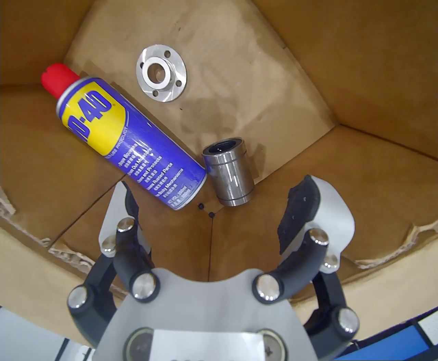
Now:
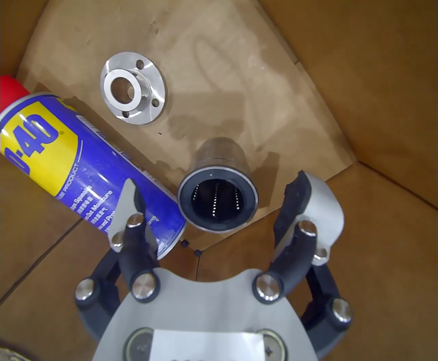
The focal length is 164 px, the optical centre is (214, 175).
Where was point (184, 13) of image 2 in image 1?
[199, 14]
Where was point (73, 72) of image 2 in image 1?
[112, 62]
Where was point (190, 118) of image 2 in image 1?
[204, 95]
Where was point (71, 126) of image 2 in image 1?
[119, 101]
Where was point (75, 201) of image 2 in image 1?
[124, 156]
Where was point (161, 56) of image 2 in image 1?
[182, 47]
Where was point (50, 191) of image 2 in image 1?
[101, 152]
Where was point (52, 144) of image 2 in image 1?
[108, 112]
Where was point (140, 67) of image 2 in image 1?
[167, 56]
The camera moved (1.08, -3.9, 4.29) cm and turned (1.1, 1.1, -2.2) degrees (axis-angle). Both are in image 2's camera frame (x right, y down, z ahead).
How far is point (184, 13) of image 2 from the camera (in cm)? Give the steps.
Same point in image 1: (199, 14)
Lens distortion: too large to triangulate
Estimated depth ≈ 11.3 cm
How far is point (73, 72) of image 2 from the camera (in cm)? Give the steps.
Same point in image 1: (112, 62)
Lens distortion: too large to triangulate
Estimated depth ≈ 13.5 cm
